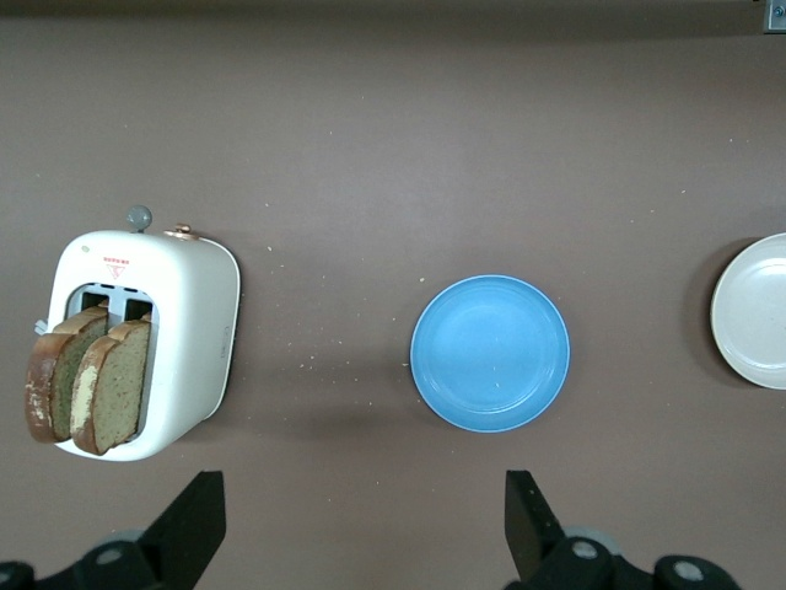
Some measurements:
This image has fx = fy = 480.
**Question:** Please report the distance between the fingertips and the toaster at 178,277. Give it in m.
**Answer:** My estimate: 0.352 m.

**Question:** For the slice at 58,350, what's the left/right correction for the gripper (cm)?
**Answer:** Looks like 26.3 cm left.

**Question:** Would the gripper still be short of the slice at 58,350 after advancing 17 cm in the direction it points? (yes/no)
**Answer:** Yes.

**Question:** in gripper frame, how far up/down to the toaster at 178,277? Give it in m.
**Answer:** You'd move 0.059 m up.

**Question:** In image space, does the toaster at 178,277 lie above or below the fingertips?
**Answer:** In the camera image, the toaster at 178,277 is above the fingertips.

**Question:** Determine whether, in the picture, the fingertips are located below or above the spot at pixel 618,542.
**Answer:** The fingertips appear above the spot at pixel 618,542 in the picture.

